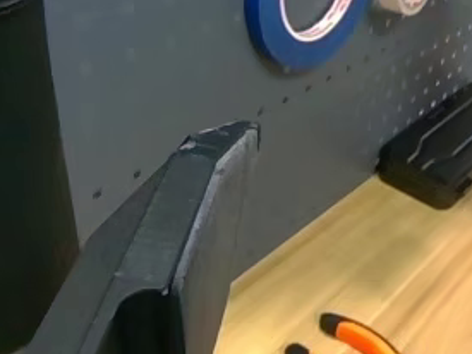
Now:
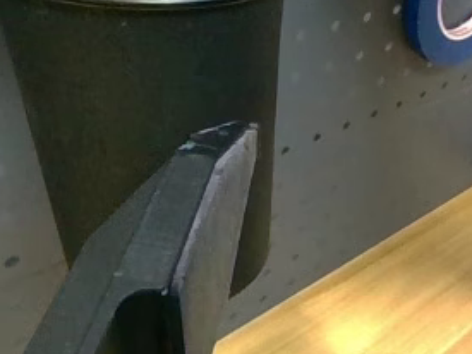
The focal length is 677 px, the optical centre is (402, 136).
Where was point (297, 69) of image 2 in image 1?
[133, 90]
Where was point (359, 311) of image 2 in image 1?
[249, 329]
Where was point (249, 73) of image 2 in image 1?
[4, 101]
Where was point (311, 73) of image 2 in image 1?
[150, 92]
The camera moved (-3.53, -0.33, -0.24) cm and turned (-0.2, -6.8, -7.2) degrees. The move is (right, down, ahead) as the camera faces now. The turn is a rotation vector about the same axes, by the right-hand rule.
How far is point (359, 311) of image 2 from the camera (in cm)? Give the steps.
Match in image 1: (249, 329)
Lens distortion: small
Without the rotation = (249, 329) rotated by (0.2, 6.8, 7.2) degrees = (309, 307)
Shift in x = 309 - 359 = -50 px
Pixels from centre = 309 - 402 = -93 px
Depth = (focal length · move right - pixels from centre · move ahead) / shift = (677 · (-3.53) - (-93) · (-0.24)) / (-50) = (-2389.81 - 22.32) / (-50) = -2412.13 / (-50) = 48.2 cm
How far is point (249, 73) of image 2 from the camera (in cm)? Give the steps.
Match in image 1: (4, 101)
Lens distortion: small
Without the rotation = (4, 101) rotated by (0.2, 6.8, 7.2) degrees = (112, 59)
Shift in x = 112 - 249 = -137 px
Pixels from centre = 112 - 402 = -290 px
Depth = (focal length · move right - pixels from centre · move ahead) / shift = (677 · (-3.53) - (-290) · (-0.24)) / (-137) = (-2389.81 - 69.6) / (-137) = -2459.41 / (-137) = 18.0 cm
